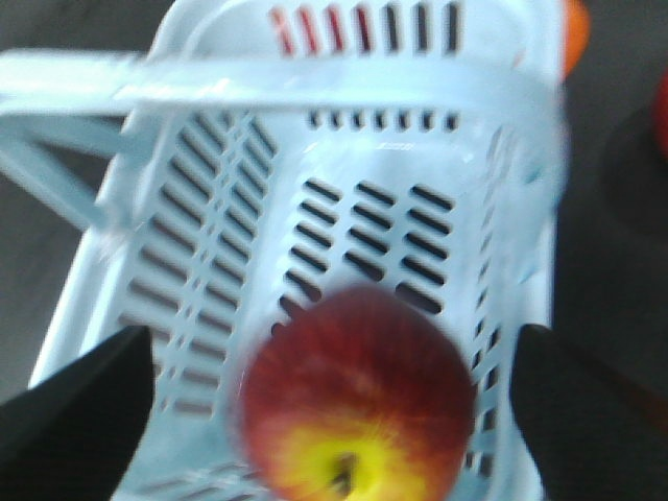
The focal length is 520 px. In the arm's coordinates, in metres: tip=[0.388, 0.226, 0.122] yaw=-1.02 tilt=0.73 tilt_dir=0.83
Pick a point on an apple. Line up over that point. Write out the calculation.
Apple: at (358, 396)
Spot straight below the gripper: (355, 372)
Error right in the image ≈ 0.001 m
Error up in the image ≈ -0.006 m
Image right, in the arm's axes = (cos(yaw), sin(yaw)) = (cos(-1.02), sin(-1.02)) = (0.523, -0.852)
Image up, in the arm's axes = (-sin(yaw), cos(yaw)) = (0.852, 0.523)
Move = error right × image right + error up × image up = 0.001 × (0.523, -0.852) + (-0.006) × (0.852, 0.523) = (-0.005, -0.004) m
Target = tip + move = (0.388, 0.226) + (-0.005, -0.004) = (0.383, 0.222) m
Length of the move = √((-0.005)² + (-0.004)²) = 0.006 m
Lined up before moving (within 0.02 m)? 0.006 < 0.02, so yes
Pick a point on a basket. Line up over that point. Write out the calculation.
Basket: at (305, 150)
Spot straight below the gripper: (355, 372)
Error right in the image ≈ -0.073 m
Error up in the image ≈ 0.179 m
Image right, in the arm's axes = (cos(yaw), sin(yaw)) = (cos(-1.02), sin(-1.02)) = (0.523, -0.852)
Image up, in the arm's axes = (-sin(yaw), cos(yaw)) = (0.852, 0.523)
Move = error right × image right + error up × image up = -0.073 × (0.523, -0.852) + 0.179 × (0.852, 0.523) = (0.114, 0.156) m
Target = tip + move = (0.388, 0.226) + (0.114, 0.156) = (0.502, 0.382) m
Length of the move = √(0.114² + 0.156²) = 0.193 m
Lined up before moving (within 0.02 m)? 0.193 ≥ 0.02, so no
